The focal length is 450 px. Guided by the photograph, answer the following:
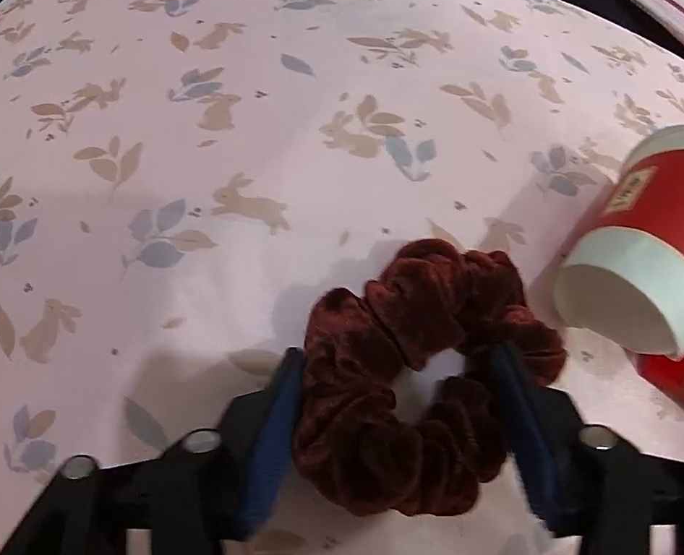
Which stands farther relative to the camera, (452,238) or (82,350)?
(452,238)

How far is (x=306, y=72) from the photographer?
0.589 ft

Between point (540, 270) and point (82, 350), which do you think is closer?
point (82, 350)

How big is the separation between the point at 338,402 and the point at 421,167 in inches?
3.85

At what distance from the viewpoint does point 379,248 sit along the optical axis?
5.78 inches

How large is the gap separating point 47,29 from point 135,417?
23.6cm

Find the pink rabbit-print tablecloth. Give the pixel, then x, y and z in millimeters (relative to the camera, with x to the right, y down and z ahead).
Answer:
(142, 146), at (-80, -50, 159)

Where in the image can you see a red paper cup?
(677, 240)

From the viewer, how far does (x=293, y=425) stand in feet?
0.339

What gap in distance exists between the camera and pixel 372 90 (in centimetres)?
17.7

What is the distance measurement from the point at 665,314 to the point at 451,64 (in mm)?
154

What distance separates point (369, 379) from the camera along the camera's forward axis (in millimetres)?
108

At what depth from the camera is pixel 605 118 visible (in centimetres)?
19.4

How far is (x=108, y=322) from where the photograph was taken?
12.9 cm

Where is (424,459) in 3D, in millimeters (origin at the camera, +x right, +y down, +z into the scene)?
(18, 44, 99)

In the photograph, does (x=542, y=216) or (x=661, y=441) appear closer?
(x=661, y=441)

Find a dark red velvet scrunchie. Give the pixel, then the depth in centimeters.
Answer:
(387, 420), 10.2 centimeters

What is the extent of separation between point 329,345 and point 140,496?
0.059m

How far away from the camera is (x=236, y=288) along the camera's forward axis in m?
0.137

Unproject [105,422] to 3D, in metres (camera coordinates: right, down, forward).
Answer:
(-0.072, 0.045, 0.116)
